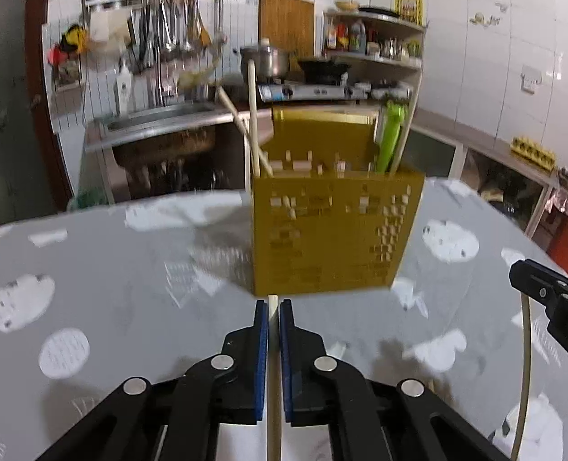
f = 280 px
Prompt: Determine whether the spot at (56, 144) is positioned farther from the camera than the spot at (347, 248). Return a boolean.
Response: True

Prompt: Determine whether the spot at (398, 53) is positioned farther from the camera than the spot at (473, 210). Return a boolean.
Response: True

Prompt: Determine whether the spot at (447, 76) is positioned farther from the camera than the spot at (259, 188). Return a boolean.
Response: True

